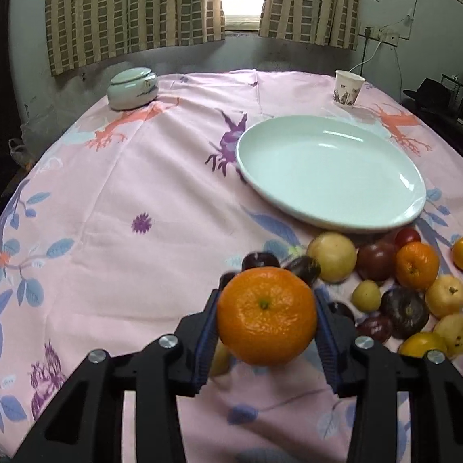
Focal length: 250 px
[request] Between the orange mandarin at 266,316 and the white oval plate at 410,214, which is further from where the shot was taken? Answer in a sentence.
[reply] Comparing the white oval plate at 410,214 with the orange mandarin at 266,316, the object at greater depth is the white oval plate.
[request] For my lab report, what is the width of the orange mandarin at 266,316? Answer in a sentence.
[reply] The span of the orange mandarin at 266,316 from edge to edge is 4.0cm.
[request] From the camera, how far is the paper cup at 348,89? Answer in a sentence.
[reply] The distance from the camera to the paper cup at 348,89 is 47.7cm.
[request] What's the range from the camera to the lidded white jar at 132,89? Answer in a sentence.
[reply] From the viewpoint of this photo, the lidded white jar at 132,89 is 44.3cm away.
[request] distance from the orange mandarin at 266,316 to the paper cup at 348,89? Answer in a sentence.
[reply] The distance from the orange mandarin at 266,316 to the paper cup at 348,89 is 56.1cm.
